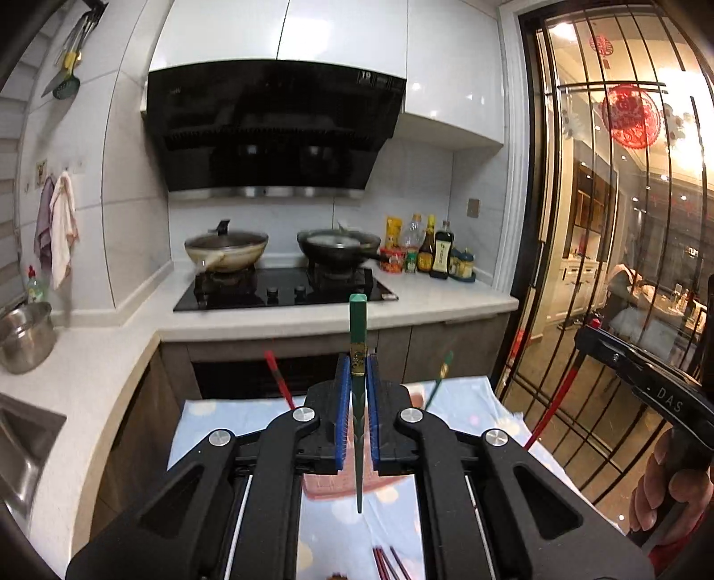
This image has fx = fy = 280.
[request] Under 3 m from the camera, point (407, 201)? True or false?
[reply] True.
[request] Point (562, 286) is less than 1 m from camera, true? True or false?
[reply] False.
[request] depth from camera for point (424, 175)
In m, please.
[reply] It's about 1.34 m away.
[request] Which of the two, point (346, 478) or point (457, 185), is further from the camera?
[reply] Point (457, 185) lies farther out.
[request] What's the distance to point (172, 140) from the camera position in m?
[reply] Approximately 0.73 m.
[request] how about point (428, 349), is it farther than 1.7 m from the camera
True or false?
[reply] False.
